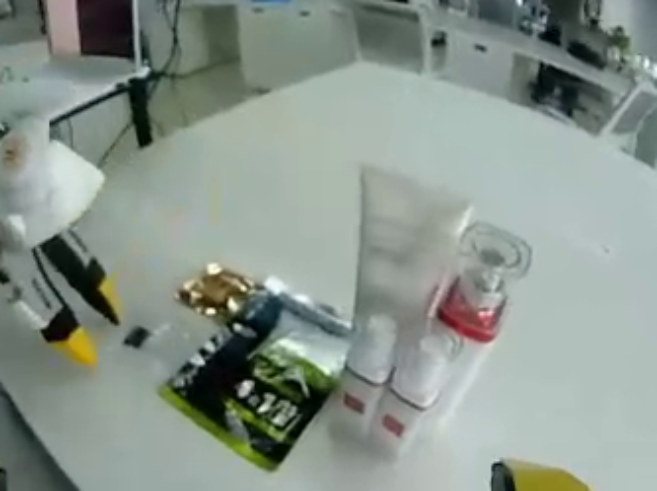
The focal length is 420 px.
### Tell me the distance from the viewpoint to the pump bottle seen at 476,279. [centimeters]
It's 20.8 cm away.

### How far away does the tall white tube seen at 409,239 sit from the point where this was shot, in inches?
It's roughly 8.6 in from the lens.

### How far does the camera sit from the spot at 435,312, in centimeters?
Maybe 22.2 cm.

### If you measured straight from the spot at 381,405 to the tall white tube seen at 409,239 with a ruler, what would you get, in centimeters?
It comes to 10.1 cm.

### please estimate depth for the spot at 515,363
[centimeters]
Roughly 35.0 cm from the viewpoint.

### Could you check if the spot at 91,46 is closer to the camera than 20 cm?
no

